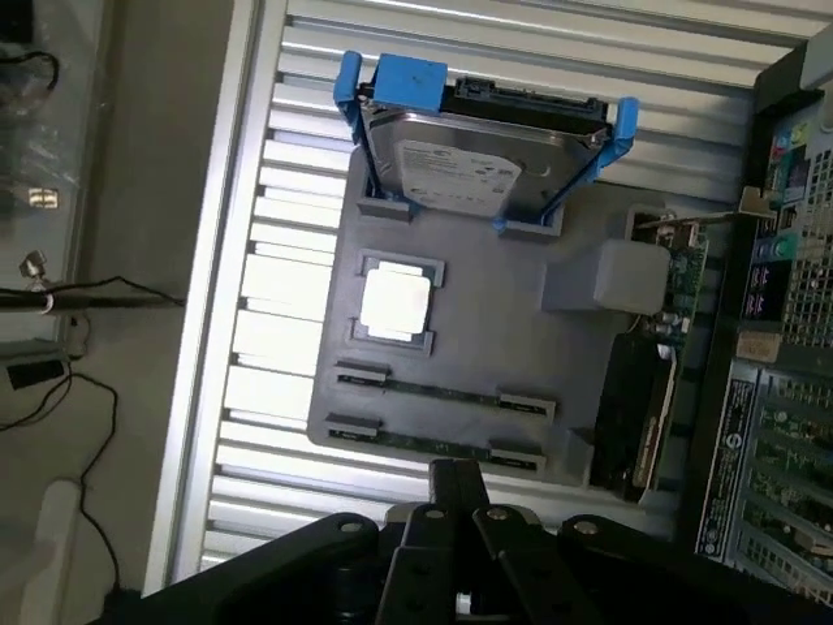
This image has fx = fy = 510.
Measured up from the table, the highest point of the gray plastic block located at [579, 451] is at 4.0 cm.
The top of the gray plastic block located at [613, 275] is 14.7 cm above the table.
